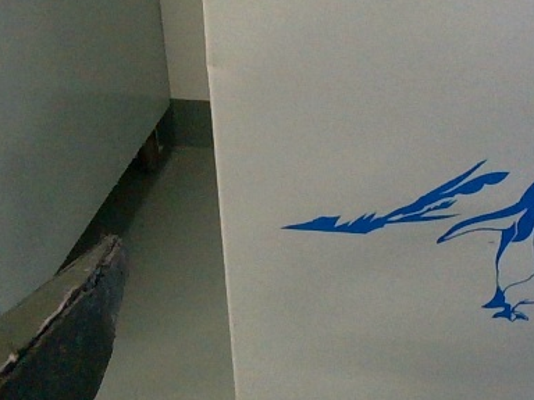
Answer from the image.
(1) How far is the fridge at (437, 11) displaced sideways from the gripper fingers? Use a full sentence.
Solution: The TCP must translate sideways to align with the fridge at (437, 11), by 5.2cm to the right.
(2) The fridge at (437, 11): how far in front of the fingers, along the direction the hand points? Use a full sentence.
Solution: The remaining forward travel before the fingers are even with the fridge at (437, 11) is 16.0cm.
